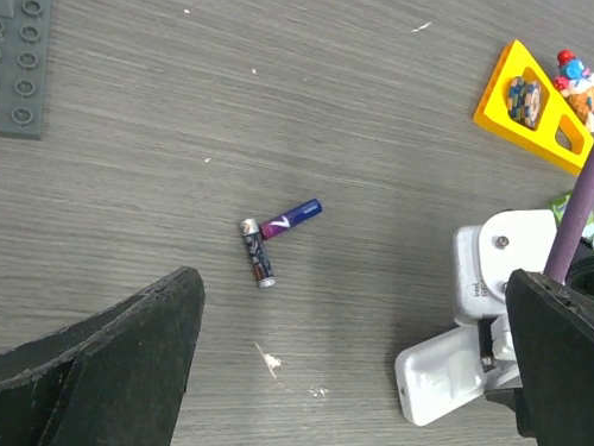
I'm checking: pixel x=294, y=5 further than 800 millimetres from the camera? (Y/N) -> N.
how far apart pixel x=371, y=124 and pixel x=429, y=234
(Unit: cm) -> 9.2 centimetres.
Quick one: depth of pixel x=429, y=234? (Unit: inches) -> 14.6 inches.
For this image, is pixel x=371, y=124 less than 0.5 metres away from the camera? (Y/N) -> Y.
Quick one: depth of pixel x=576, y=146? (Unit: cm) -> 44.2 centimetres.
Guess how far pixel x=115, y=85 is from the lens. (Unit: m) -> 0.317 metres.
